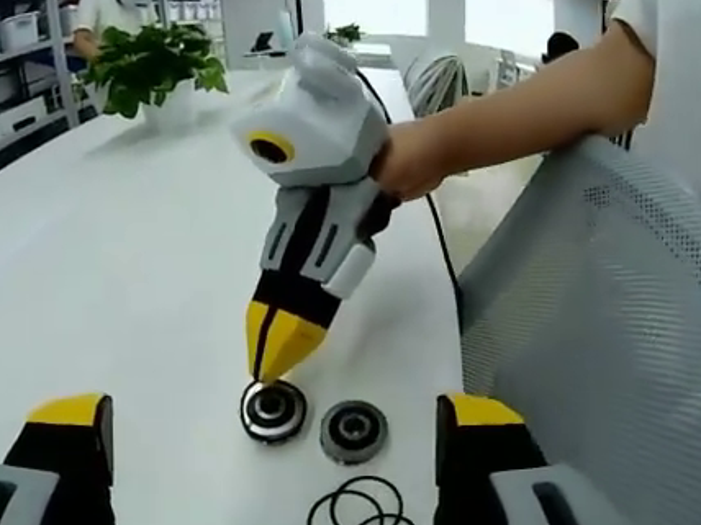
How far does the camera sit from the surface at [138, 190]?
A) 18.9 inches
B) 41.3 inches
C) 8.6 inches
A
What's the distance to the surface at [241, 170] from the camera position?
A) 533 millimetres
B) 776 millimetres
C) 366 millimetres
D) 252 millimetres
A
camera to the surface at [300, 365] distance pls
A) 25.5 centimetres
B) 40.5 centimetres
A
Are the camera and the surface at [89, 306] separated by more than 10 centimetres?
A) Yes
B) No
A
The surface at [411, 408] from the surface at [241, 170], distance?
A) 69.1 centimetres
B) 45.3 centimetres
B
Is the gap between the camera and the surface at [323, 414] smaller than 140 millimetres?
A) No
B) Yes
A
